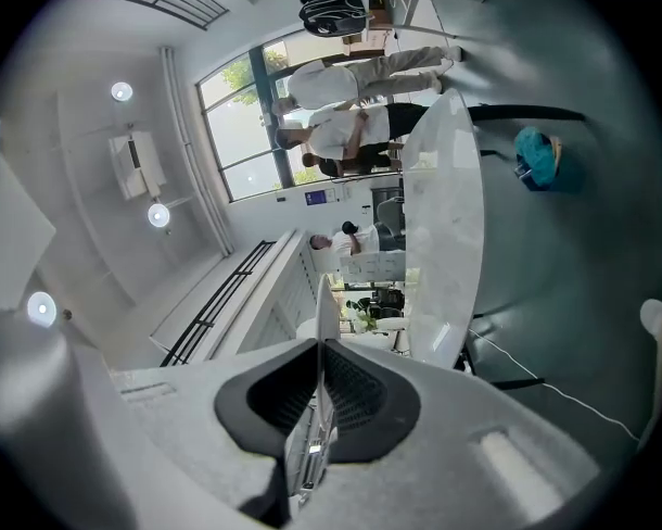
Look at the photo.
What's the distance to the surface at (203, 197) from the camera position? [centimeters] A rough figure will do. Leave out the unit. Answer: 331
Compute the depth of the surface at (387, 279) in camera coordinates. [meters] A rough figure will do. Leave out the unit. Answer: 3.95
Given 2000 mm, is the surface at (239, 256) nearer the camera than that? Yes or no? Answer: no
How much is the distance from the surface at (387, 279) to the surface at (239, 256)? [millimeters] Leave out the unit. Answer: 3915
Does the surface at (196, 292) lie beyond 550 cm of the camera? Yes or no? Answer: no
